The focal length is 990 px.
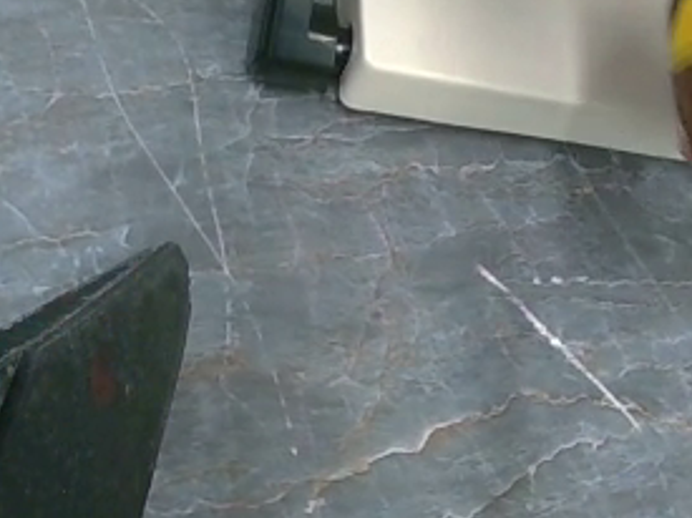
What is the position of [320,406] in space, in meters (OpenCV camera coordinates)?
(-0.006, 0.038, 0.267)

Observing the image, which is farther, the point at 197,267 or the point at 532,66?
the point at 532,66

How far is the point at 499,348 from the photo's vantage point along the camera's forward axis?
0.290 m

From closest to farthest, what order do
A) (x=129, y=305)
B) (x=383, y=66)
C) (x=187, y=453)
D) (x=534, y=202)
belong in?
(x=129, y=305)
(x=187, y=453)
(x=383, y=66)
(x=534, y=202)

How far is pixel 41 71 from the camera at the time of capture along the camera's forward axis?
0.923ft

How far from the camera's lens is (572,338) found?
299mm

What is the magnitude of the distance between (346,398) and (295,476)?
2.5 centimetres

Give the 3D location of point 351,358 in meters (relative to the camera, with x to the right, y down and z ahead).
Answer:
(0.002, 0.026, 0.275)

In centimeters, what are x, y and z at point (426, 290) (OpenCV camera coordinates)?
(2.4, 0.9, 29.0)

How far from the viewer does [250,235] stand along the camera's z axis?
0.281 metres

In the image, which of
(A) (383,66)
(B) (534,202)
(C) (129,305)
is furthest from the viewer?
(B) (534,202)

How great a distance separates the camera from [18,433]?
10.3 centimetres

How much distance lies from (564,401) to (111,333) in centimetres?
19.1

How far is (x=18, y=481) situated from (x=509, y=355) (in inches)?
7.99

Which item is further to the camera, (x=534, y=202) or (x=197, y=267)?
(x=534, y=202)

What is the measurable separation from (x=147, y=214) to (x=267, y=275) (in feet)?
0.119

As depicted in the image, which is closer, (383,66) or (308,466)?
(308,466)

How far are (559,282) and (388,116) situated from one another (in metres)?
0.075

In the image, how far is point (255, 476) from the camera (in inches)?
10.06

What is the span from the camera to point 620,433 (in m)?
0.291

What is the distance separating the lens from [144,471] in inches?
5.48

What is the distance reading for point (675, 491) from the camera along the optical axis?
0.288 metres
